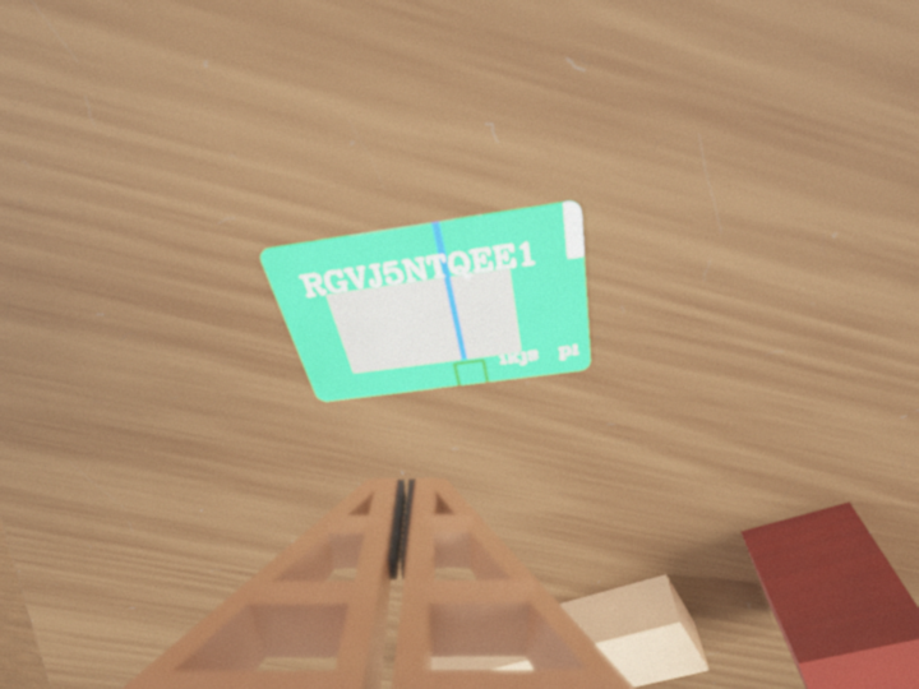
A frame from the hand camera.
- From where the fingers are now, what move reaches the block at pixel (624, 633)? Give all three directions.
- The move is 7.3 cm right, 13.9 cm down and 6.3 cm forward.
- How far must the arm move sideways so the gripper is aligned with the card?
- 0.3 cm right to line up with the card.
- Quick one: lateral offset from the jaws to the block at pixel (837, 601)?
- Something like 13.0 cm right.
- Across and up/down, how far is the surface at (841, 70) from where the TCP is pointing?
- Go 9.4 cm right and 5.9 cm up.
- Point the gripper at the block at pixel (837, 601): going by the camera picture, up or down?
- Needs to go down.
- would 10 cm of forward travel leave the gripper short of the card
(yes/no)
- no
